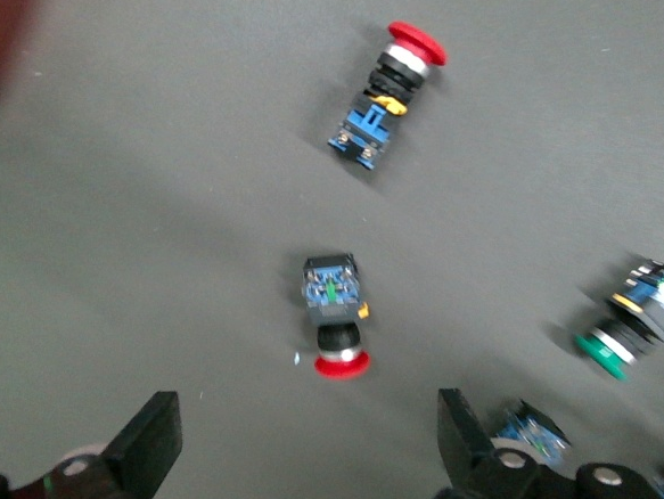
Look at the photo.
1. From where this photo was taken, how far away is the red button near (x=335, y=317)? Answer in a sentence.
Along the camera's viewing axis, the red button near (x=335, y=317) is 289 mm out.
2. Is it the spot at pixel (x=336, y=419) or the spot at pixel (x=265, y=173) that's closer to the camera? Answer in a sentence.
Of the spot at pixel (x=336, y=419) and the spot at pixel (x=265, y=173), the camera is closer to the spot at pixel (x=265, y=173).
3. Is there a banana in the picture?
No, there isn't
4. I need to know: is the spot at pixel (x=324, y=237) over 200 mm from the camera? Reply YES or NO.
YES
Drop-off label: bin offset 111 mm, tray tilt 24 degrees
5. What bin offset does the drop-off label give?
The label gives a bin offset of 111 mm.
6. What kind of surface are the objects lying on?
They are lying on a plain, smooth grey surface.
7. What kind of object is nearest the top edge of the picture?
A red push-button switch
